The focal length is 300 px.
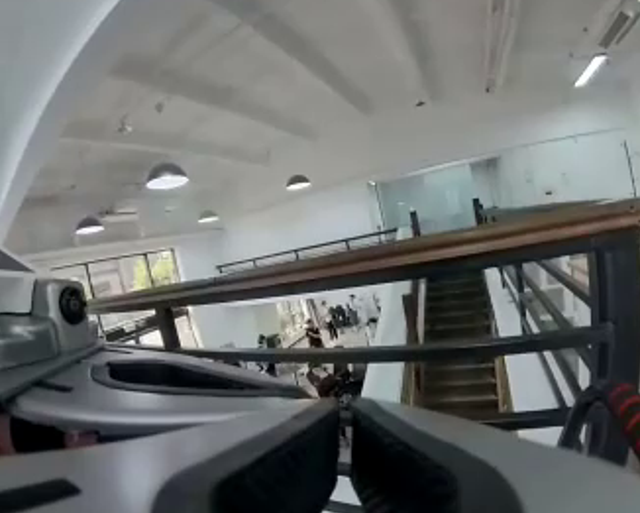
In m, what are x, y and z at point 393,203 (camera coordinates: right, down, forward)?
(1.720, -1.249, 6.766)

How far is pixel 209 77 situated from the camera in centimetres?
401.6

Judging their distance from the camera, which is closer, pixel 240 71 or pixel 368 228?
pixel 240 71

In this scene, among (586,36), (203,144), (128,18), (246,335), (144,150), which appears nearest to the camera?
(128,18)

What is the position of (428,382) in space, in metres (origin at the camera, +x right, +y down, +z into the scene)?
(1.798, 2.110, 4.544)

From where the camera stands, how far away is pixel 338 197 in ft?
23.625

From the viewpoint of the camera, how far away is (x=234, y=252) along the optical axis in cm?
852.0

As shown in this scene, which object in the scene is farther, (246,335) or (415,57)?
(246,335)

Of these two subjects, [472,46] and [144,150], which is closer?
[472,46]

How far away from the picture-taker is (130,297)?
3.551 feet

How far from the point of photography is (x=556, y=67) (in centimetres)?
388.5

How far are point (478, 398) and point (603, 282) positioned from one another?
14.488ft

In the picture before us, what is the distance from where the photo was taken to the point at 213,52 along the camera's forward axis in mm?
3450

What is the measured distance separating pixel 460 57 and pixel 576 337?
5320 millimetres

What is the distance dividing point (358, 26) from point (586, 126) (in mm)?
4670

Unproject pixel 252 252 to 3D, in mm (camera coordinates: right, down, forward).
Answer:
(-1925, -110, 8370)

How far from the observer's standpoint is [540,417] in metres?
0.482

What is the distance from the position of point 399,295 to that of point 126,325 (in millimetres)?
6748

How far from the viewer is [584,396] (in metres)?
0.278

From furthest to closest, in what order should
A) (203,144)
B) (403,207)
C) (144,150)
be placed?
(403,207) > (203,144) > (144,150)

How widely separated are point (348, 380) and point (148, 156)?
237.58 inches

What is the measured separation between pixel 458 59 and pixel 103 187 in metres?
7.337

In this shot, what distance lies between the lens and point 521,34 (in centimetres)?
319.3
